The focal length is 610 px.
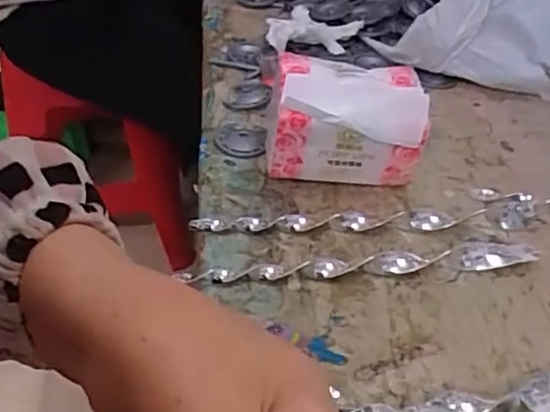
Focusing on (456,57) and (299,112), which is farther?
(456,57)

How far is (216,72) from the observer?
746 mm

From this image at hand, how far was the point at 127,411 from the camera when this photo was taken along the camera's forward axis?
0.190m

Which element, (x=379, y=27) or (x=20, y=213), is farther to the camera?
(x=379, y=27)

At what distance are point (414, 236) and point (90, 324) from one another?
0.375 metres

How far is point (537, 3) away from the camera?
75.1cm

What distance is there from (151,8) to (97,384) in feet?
3.011

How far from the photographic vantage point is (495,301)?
473mm

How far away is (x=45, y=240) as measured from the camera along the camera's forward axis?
8.64 inches

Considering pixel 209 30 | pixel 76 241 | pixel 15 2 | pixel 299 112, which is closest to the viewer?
pixel 76 241

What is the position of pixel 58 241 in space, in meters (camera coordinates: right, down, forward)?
(-0.079, 0.013, 0.221)

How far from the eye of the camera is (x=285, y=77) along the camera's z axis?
538mm

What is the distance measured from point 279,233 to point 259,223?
0.73 inches

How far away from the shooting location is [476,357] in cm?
43.1

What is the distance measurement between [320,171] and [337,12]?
40.9 centimetres

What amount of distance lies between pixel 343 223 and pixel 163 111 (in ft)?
2.305

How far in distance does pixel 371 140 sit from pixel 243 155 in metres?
0.135

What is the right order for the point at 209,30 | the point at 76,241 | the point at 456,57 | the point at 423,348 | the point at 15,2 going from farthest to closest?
the point at 15,2 > the point at 209,30 > the point at 456,57 > the point at 423,348 > the point at 76,241

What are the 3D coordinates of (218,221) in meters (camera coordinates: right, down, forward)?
(-0.047, 0.013, 0.506)

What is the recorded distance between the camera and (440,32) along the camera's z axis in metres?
0.728

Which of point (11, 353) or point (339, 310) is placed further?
point (339, 310)

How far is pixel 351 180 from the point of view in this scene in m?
0.576

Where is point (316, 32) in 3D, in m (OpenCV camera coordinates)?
(0.055, -0.231, 0.804)
